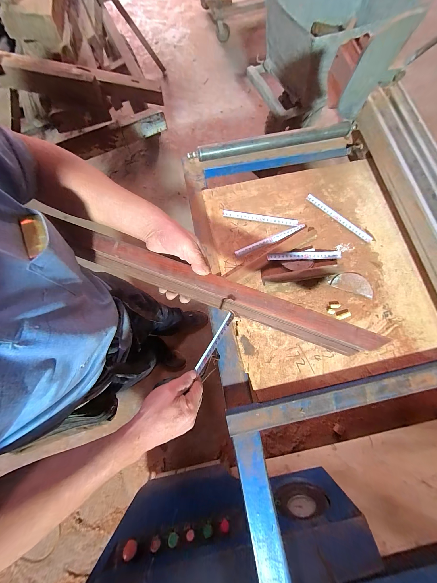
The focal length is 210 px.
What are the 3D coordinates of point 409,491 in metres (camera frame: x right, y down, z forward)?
(0.609, 0.636, 0.656)

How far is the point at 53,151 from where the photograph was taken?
301 mm

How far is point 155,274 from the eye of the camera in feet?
1.181

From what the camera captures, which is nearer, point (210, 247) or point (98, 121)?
point (210, 247)

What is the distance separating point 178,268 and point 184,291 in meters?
0.043

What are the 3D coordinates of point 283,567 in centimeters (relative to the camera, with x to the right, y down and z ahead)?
(11.9, 50.8, 37.9)

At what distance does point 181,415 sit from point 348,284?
46.2 cm

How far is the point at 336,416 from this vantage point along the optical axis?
1.146m

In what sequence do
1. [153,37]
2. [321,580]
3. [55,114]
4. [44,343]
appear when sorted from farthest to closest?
[153,37] → [55,114] → [321,580] → [44,343]

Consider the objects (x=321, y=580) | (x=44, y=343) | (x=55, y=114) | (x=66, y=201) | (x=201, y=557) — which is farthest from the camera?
(x=55, y=114)

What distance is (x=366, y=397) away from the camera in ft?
1.366

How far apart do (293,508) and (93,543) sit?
3.669ft

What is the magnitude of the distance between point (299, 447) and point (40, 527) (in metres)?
1.186

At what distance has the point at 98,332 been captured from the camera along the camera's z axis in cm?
30.8

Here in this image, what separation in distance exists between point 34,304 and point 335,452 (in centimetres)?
124.3

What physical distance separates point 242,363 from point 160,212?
1.135 feet

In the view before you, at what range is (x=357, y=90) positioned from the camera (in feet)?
1.766

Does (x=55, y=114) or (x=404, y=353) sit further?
(x=55, y=114)

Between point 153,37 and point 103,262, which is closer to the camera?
point 103,262

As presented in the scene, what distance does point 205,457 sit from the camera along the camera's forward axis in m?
1.090

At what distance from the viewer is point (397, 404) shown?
1110 mm

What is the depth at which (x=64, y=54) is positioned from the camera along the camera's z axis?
24.24 inches

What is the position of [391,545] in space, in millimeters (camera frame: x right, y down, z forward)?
(434, 637, 517)
